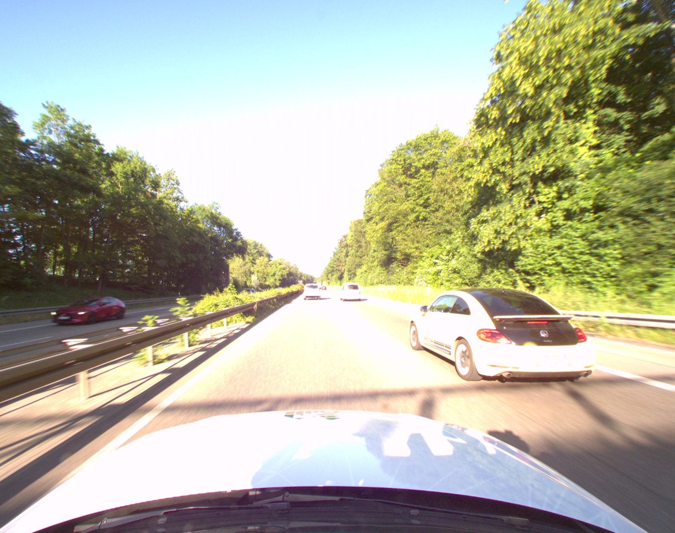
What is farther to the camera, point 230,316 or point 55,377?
point 230,316

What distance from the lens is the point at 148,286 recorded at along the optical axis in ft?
130

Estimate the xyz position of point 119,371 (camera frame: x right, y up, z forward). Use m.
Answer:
(-4.35, -2.06, 6.12)

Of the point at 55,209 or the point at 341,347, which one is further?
the point at 55,209

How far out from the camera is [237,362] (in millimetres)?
6411

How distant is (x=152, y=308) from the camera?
29362mm

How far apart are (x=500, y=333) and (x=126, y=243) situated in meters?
40.5

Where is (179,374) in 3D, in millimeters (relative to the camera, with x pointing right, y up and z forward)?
(-2803, -1875, 5541)

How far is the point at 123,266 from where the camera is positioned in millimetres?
34359

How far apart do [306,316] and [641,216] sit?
44.6 feet

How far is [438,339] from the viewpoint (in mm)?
6685

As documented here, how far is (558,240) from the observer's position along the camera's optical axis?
16885 mm

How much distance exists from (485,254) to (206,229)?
4640 centimetres

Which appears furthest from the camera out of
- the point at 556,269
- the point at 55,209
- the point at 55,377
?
the point at 55,209

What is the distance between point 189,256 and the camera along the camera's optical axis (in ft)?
145

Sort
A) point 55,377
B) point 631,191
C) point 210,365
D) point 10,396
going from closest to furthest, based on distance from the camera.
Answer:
point 10,396
point 55,377
point 210,365
point 631,191

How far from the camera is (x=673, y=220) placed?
12.0m

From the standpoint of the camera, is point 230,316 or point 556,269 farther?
point 556,269

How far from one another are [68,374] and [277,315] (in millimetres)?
13729

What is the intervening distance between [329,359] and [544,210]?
17.4 meters

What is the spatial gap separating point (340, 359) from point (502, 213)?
1558 cm

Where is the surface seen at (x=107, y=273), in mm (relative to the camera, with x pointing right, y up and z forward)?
(-22552, -676, 30440)

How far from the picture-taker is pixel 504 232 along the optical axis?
18428 millimetres
